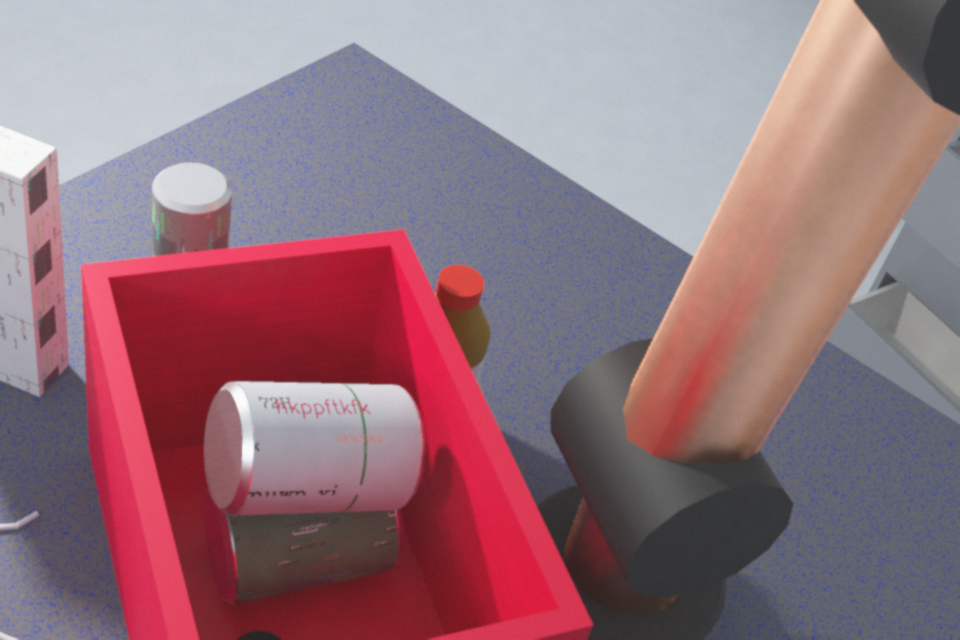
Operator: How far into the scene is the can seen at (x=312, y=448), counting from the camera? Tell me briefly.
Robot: Close to 0.714m.
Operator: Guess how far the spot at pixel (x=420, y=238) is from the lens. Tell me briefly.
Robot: 1.093m.
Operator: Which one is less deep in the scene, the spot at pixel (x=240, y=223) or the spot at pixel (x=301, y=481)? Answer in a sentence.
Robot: That's the spot at pixel (x=301, y=481).
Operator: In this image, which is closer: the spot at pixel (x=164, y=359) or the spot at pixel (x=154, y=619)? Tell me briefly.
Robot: Going with the spot at pixel (x=154, y=619).
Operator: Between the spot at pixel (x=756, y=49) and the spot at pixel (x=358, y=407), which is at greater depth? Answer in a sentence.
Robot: That would be the spot at pixel (x=756, y=49).
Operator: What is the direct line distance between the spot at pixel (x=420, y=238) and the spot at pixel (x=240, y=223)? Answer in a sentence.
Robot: It's about 0.149m.
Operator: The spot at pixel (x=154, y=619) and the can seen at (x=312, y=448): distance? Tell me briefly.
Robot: Close to 0.125m.
